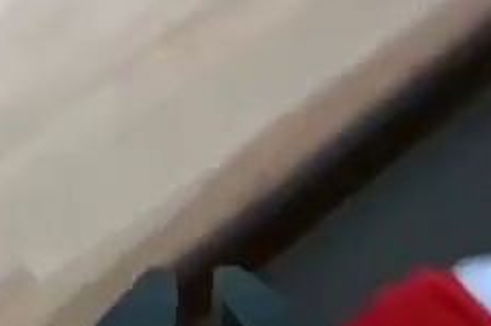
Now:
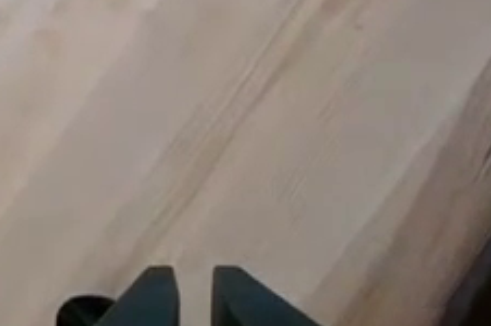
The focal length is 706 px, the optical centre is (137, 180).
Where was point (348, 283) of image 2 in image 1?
[91, 273]
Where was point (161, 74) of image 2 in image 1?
[6, 52]
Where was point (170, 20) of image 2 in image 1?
[31, 10]
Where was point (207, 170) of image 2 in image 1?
[12, 143]
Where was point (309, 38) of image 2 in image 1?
[137, 60]
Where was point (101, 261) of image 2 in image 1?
out of view
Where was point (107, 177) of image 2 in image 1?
out of view
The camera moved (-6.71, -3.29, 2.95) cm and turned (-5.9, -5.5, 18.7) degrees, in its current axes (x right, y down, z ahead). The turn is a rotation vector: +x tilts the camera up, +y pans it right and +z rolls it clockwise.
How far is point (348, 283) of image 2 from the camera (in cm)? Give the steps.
Same point in image 1: (91, 273)
Lens distortion: small
Without the rotation = (91, 273) rotated by (5.9, 5.5, -18.7) degrees = (178, 200)
Parallax in x = 178 − 348 = -170 px
Pixels from centre = 178 − 137 = 41 px
Depth = (focal length × move right − pixels from centre × move ahead) / parallax = (706 × (-6.71) − 41 × 2.95) / (-170) = (-4737.26 − 120.95) / (-170) = -4858.21 / (-170) = 28.6 cm
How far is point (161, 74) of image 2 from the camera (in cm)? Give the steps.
Same point in image 1: (6, 52)
Lens distortion: small
Without the rotation = (6, 52) rotated by (5.9, 5.5, -18.7) degrees = (26, 18)
Parallax in x = 26 − 161 = -135 px
Pixels from centre = 26 − 137 = -111 px
Depth = (focal length × move right − pixels from centre × move ahead) / parallax = (706 × (-6.71) − (-111) × 2.95) / (-135) = (-4737.26 − (-327.45)) / (-135) = -4409.81 / (-135) = 32.7 cm
